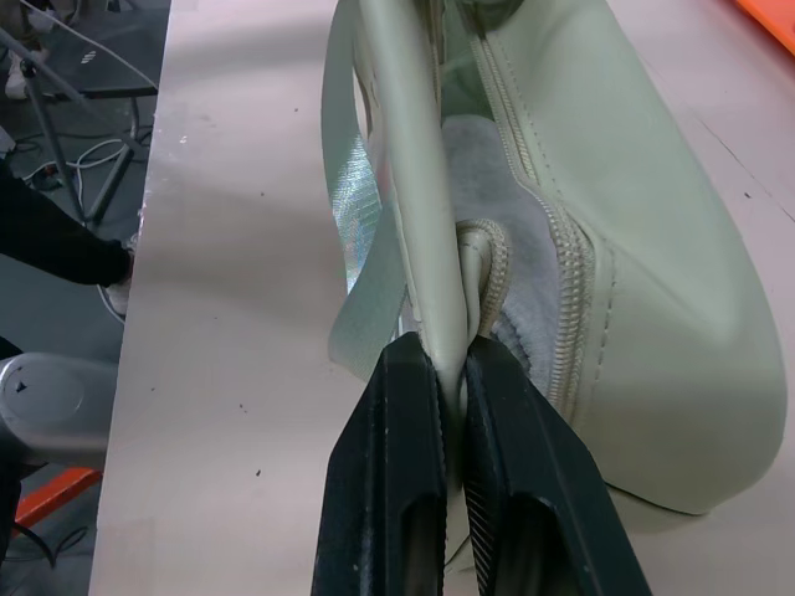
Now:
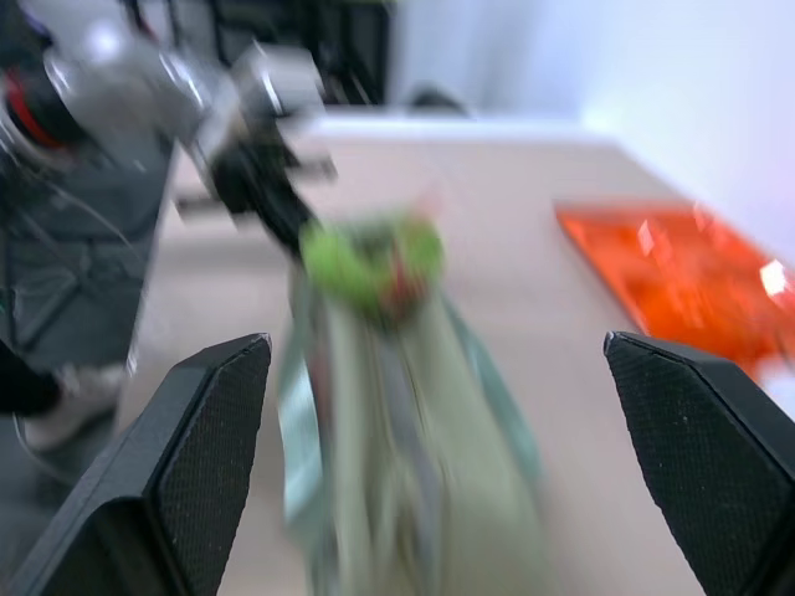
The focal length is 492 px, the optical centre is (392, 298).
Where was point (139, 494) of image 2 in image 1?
on the gripper
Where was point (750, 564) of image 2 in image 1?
on the gripper
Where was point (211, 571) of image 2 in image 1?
on the gripper
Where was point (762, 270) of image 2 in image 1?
out of view
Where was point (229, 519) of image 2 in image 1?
on the gripper
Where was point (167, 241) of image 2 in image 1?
[175, 49]
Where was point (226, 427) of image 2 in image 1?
on the gripper
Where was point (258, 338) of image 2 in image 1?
on the gripper
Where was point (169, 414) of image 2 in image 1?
on the gripper
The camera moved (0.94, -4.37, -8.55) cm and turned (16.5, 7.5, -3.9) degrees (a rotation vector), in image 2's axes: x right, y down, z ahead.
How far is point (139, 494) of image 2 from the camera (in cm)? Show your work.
Same point in image 1: it moves with the camera, so can't triangulate
Depth ≈ 5.5 cm
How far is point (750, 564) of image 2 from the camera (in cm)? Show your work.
Same point in image 1: it moves with the camera, so can't triangulate
Depth ≈ 6.3 cm
